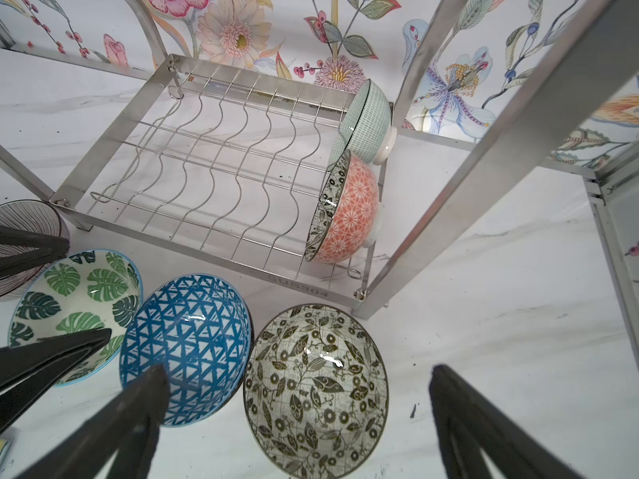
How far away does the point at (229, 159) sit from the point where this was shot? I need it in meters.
0.402 meters
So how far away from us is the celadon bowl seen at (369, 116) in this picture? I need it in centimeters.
29.0 centimeters
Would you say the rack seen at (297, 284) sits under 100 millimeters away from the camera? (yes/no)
No
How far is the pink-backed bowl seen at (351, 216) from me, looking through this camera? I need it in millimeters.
232 millimeters
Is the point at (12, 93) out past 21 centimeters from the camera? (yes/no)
Yes
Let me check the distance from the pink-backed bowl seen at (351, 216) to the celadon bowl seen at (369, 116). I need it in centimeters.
12.4 centimeters
